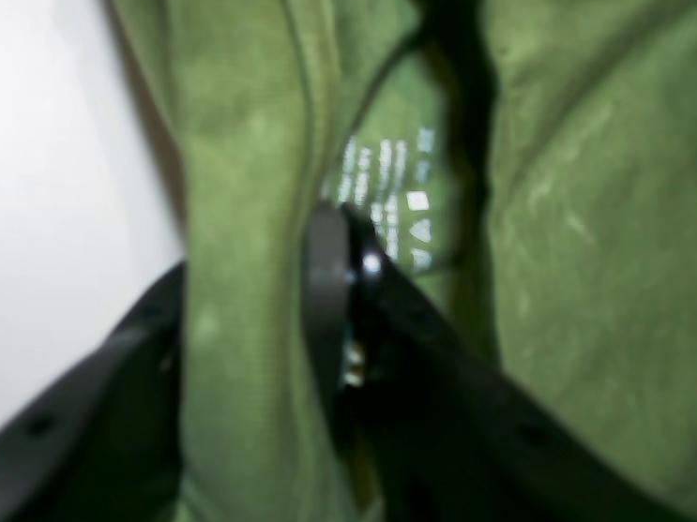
Q1. Checking: how far is point column 32, row 456 from my camera right now? Use a full sentence.
A1. The z-distance from the camera to point column 32, row 456 is 5.4 cm.

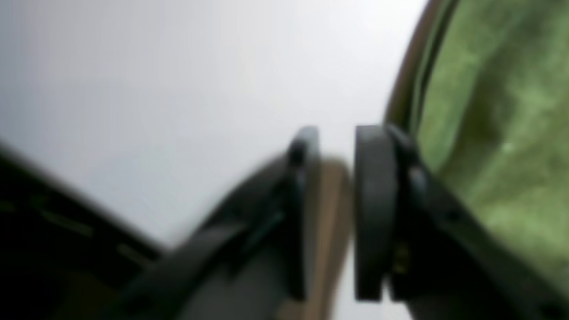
Q2. Checking: how far is point column 157, row 120 from my camera right now? Use a full sentence.
A2. The z-distance from the camera to point column 157, row 120 is 12.6 cm.

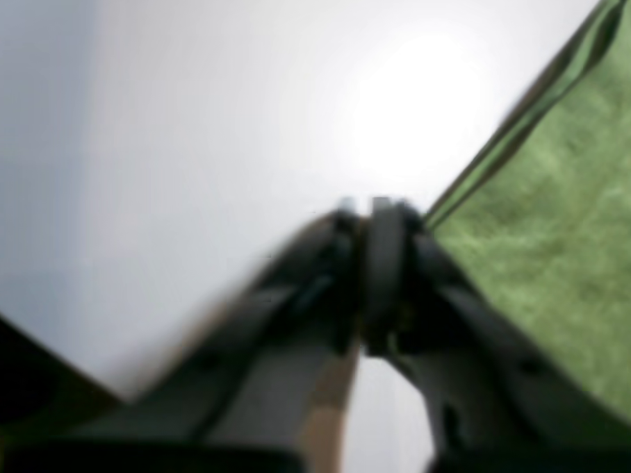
Q3. Checking: how far is point column 184, row 311 from my camera right now? Use a full sentence.
A3. The z-distance from the camera to point column 184, row 311 is 10.8 cm.

